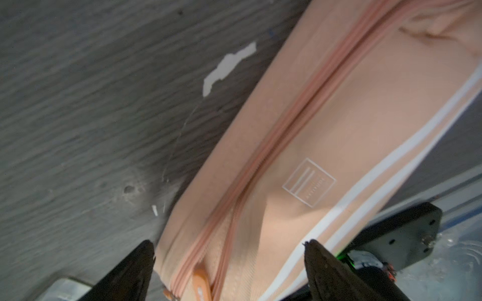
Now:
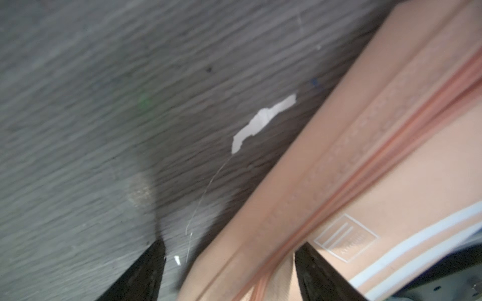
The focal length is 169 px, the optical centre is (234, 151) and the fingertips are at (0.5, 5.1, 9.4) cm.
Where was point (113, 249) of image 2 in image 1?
[90, 195]
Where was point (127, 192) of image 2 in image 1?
[106, 131]
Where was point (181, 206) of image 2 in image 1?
[158, 149]
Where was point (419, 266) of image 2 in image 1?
[371, 206]
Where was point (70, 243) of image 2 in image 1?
[47, 186]
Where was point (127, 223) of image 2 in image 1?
[104, 166]
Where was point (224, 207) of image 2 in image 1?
[198, 153]
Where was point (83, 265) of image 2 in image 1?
[59, 213]
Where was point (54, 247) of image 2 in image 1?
[30, 191]
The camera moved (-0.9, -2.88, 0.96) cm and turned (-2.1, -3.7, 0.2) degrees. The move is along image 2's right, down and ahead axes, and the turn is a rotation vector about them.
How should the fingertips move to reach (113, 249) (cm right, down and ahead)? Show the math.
Same point in image 1: (90, 195)
Lens distortion: small
Without the rotation = (90, 195) rotated by (2.1, 3.7, -0.2) degrees = (109, 187)
Parallax in y = 187 - 249 = -62 px
Pixels from centre = 187 - 151 = 36 px
Depth = (focal length · move down - pixels from centre · move ahead) / parallax = (169 · (-2.88) - 36 · 0.96) / (-62) = (-486.72 - 34.56) / (-62) = -521.28 / (-62) = 8.4 cm
Right of the camera ≈ -6.0 cm
Down from the camera ≈ 4.6 cm
Offset = (right, down, depth) - fingertips = (-6.0, 4.6, 8.4) - (0.5, 5.1, 9.4) = (-6.5, -0.5, -1.0) cm
Is that point where the fingertips would close? no
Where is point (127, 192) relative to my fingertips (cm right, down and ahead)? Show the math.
Same point in image 1: (106, 131)
Lens distortion: small
Without the rotation = (106, 131) rotated by (2.1, 3.7, -0.2) degrees = (122, 126)
Parallax in y = 126 - 192 = -66 px
Pixels from centre = 126 - 151 = -25 px
Depth = (focal length · move down - pixels from centre · move ahead) / parallax = (169 · (-2.88) - (-25) · 0.96) / (-66) = (-486.72 - (-24)) / (-66) = -462.72 / (-66) = 7.0 cm
Right of the camera = (x - centre x) · depth / focal length = (127 - 234) · 7.0 / 169 = -4.4 cm
Down from the camera = (y - centre y) · depth / focal length = (192 - 151) · 7.0 / 169 = 1.7 cm
Offset = (right, down, depth) - fingertips = (-4.4, 1.7, 7.0) - (0.5, 5.1, 9.4) = (-4.9, -3.4, -2.4) cm
Is that point where the fingertips would close? no
